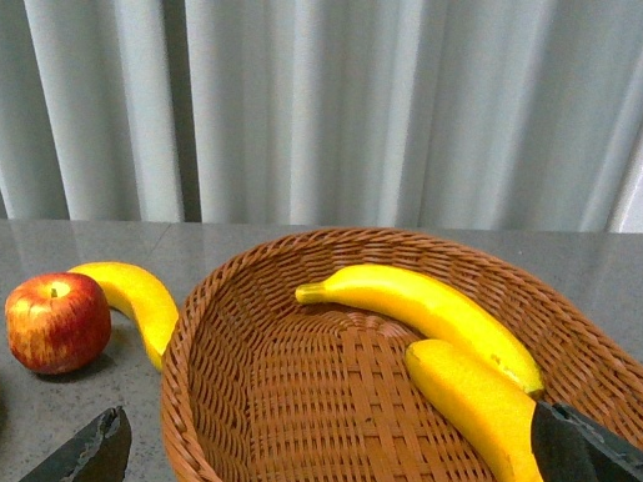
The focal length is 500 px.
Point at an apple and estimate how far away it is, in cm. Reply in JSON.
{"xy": [56, 311], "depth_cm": 33.7}
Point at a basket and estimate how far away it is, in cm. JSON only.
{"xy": [309, 452], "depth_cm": 28.6}
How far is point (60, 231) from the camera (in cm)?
60.9
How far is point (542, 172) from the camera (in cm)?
61.8
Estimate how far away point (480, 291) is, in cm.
38.4
